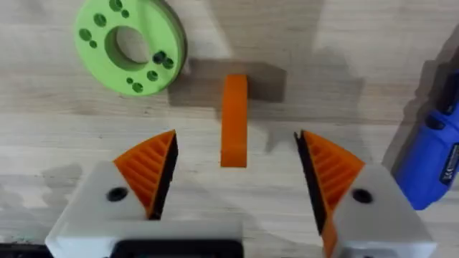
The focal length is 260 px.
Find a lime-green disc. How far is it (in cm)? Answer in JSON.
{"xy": [133, 78], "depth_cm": 23.3}
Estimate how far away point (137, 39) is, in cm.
23.2
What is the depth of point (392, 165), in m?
0.297
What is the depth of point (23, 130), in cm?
29.5
